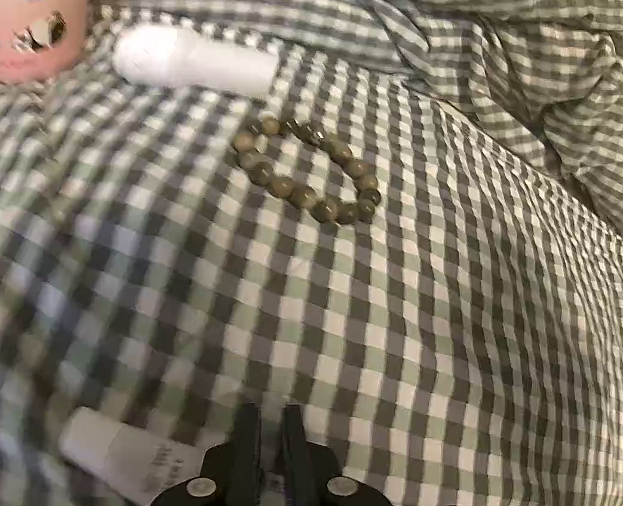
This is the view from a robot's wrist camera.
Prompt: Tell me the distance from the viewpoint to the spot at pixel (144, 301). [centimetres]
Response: Close to 12.1 centimetres.

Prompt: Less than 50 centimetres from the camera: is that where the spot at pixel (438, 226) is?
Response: yes

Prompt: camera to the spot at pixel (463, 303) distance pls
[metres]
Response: The spot at pixel (463, 303) sits about 0.180 metres away.

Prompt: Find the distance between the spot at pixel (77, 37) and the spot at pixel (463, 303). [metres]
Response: Best guess: 0.299 metres.

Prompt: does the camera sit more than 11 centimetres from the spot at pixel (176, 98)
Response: yes

